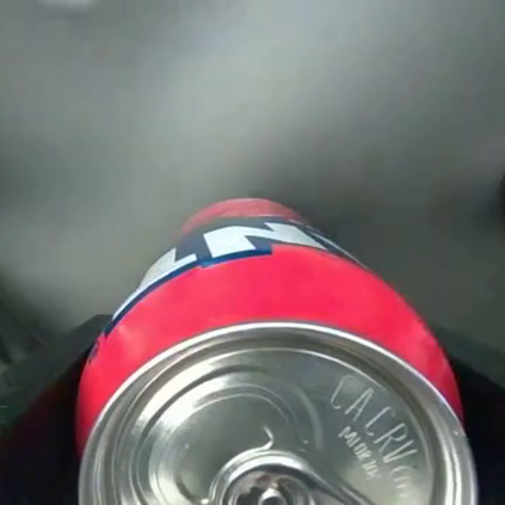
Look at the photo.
Fingertips to the red soda can @ (261, 293), what's the distance? Report lengths in inches. Leave out the unit. 1.7
